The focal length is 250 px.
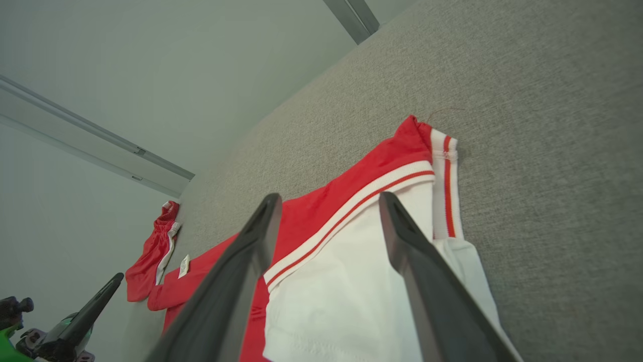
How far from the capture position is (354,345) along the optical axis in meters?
0.125

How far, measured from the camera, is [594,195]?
0.341 ft

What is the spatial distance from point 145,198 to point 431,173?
1025 mm

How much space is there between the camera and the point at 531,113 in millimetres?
136

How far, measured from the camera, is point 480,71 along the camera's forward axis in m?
0.171

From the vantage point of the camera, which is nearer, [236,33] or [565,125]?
[565,125]

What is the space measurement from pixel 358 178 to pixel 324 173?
0.060m

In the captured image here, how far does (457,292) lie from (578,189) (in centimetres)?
9.9

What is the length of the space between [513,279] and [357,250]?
7.9 cm

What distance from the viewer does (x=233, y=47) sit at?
0.608 meters

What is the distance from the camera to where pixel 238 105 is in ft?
2.463

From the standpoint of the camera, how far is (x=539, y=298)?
0.104m

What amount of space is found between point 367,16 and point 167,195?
0.913 metres

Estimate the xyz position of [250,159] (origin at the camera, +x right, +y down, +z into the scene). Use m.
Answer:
(-0.108, -0.032, 0.378)

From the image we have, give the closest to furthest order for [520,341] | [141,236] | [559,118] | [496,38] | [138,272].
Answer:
[520,341], [559,118], [496,38], [138,272], [141,236]

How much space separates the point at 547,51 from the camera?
0.475 feet

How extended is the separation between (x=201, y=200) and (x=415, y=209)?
414mm

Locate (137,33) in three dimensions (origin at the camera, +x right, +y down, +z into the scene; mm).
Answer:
(-452, -362, 587)

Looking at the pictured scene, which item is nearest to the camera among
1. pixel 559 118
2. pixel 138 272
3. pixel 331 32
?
pixel 559 118

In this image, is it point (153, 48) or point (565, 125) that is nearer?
point (565, 125)

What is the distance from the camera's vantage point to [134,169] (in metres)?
0.898

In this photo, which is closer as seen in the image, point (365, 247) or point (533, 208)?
point (533, 208)

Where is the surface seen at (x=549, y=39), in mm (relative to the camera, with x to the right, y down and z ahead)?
(145, -89, 147)
